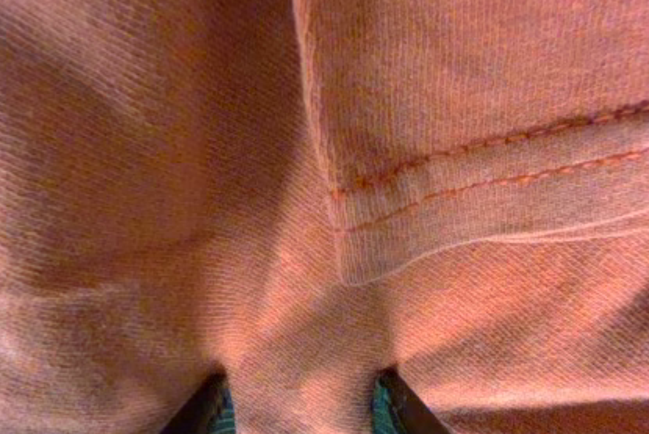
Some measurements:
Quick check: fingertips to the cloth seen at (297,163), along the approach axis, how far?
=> 0.011 m
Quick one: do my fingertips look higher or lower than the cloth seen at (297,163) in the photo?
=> lower
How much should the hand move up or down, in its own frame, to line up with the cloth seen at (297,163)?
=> up: 0.043 m
